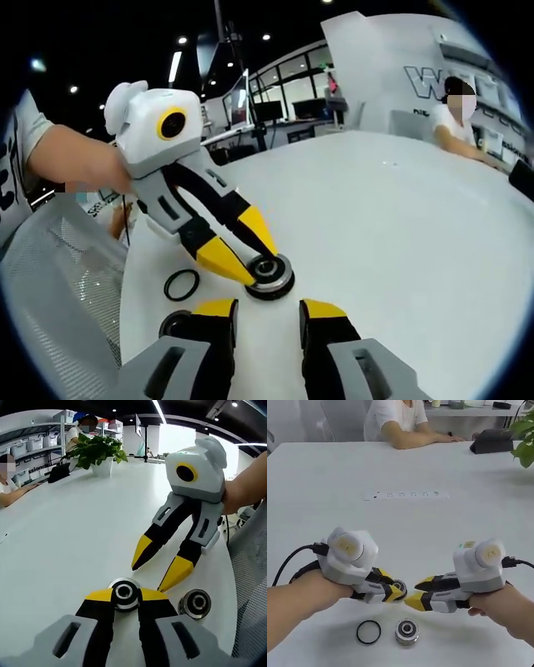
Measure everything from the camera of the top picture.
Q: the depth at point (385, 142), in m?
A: about 0.552 m
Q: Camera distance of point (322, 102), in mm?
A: about 2196 mm
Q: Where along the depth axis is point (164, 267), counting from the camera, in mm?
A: about 188 mm
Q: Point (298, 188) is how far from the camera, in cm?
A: about 30.7 cm
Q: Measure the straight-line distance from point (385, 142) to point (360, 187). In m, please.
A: about 0.474 m
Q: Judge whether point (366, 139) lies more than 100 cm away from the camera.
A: no
